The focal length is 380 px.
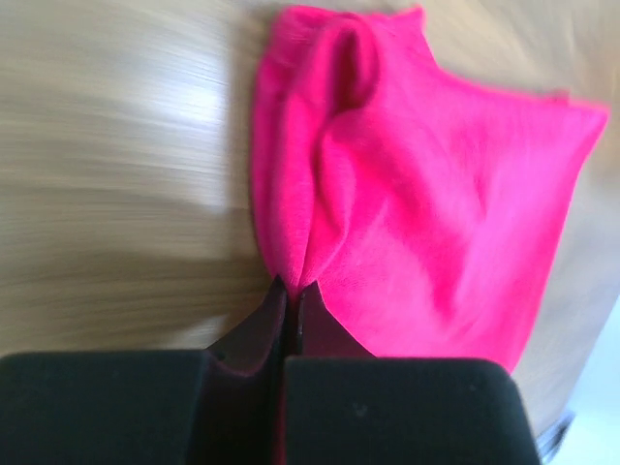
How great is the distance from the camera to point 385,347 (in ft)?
0.697

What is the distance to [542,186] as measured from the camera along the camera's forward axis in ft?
0.898

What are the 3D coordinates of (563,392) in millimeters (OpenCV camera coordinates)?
(419, 260, 626)

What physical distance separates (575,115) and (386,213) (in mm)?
189

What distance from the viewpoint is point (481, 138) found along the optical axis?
0.206 metres

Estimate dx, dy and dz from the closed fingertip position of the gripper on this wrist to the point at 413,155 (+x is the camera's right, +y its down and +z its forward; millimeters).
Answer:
(49, -53, 10)

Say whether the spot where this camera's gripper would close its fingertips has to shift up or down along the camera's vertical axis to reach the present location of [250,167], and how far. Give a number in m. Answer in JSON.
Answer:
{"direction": "up", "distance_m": 0.043}

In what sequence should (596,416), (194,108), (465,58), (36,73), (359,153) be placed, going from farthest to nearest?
(596,416) → (465,58) → (359,153) → (194,108) → (36,73)

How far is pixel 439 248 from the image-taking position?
20.7cm

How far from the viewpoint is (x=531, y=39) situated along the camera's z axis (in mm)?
212

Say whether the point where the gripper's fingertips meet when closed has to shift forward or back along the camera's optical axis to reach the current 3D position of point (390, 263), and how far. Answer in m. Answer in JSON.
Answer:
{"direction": "forward", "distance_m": 0.041}

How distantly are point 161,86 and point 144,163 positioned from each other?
0.87 inches

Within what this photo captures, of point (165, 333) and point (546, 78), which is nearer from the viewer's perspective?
point (165, 333)

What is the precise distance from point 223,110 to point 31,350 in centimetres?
9.0

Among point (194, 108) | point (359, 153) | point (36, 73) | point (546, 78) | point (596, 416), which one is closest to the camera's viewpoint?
point (36, 73)

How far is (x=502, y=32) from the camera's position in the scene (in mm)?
193

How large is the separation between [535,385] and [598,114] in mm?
360

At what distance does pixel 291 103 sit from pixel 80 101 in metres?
0.062

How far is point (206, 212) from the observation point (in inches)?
5.02

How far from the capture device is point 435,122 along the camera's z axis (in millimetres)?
178

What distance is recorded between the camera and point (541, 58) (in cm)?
22.5

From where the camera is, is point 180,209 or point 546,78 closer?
point 180,209

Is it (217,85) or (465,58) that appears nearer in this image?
(217,85)

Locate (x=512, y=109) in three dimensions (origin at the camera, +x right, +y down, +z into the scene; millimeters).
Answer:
(116, -74, 217)

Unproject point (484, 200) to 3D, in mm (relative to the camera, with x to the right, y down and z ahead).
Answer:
(104, -22, 228)

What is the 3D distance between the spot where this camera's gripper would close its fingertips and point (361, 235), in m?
0.038

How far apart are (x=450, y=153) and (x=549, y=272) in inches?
9.87
